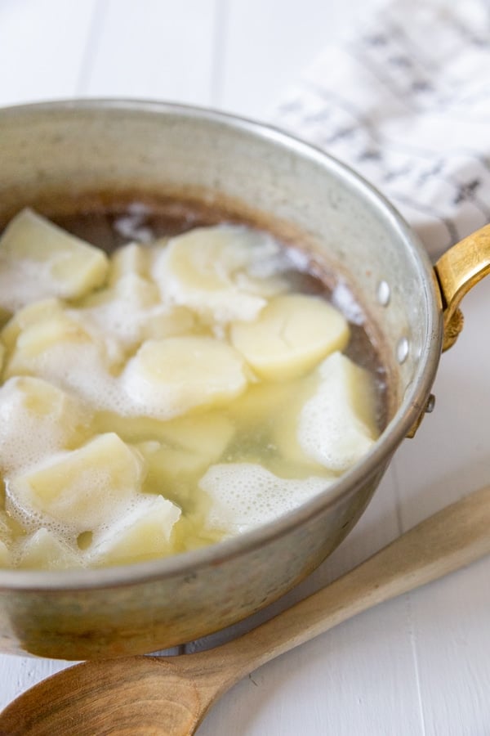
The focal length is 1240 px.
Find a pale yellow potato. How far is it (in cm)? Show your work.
Location: (80, 485)
Edges: (8, 506), (144, 465)
Size in the image = sqrt((144 - 8)**2 + (506 - 465)**2) = 142 px
Real size ~ 5.0 cm
Depth = focal length * real size / size in the image = 1240 * 5.0 / 142 = 43.7 cm
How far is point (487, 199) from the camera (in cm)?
56.9
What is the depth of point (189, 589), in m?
0.364
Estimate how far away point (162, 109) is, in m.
0.532
